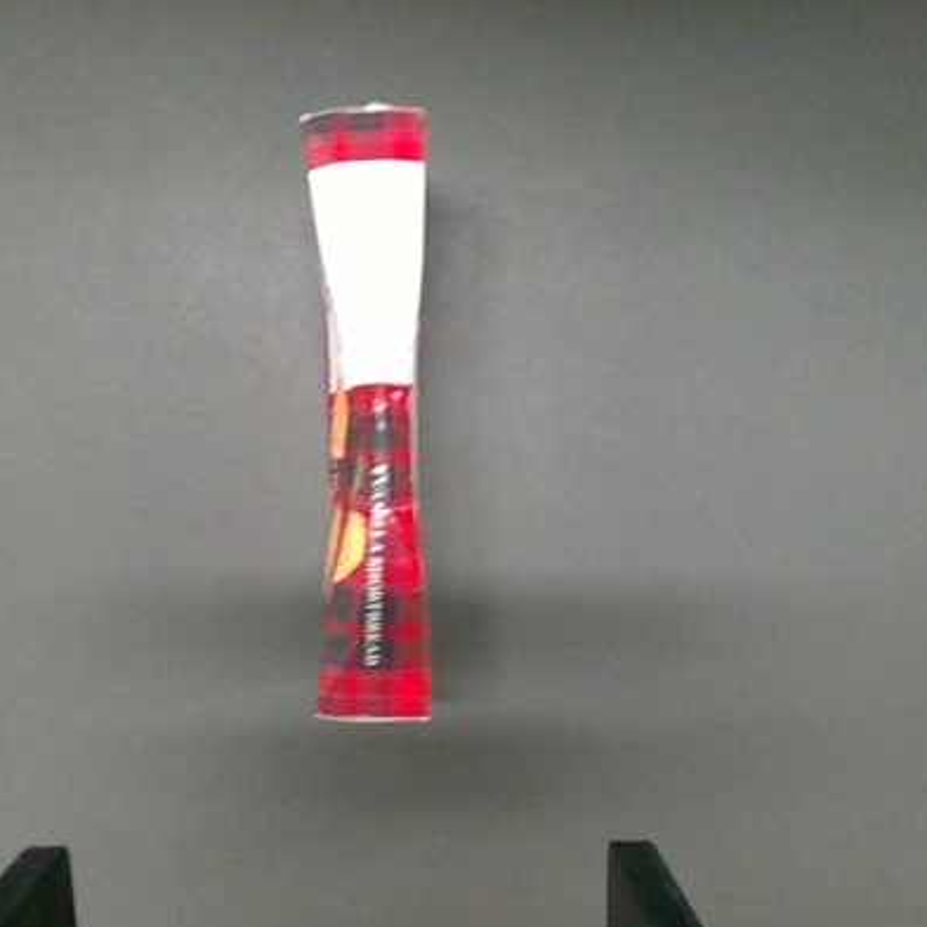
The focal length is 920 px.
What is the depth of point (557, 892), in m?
0.437
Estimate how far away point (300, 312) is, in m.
0.410
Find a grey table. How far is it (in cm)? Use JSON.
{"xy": [772, 454], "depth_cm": 41.2}
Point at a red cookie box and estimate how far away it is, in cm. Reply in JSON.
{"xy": [366, 416], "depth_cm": 31.3}
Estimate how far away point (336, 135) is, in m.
0.298
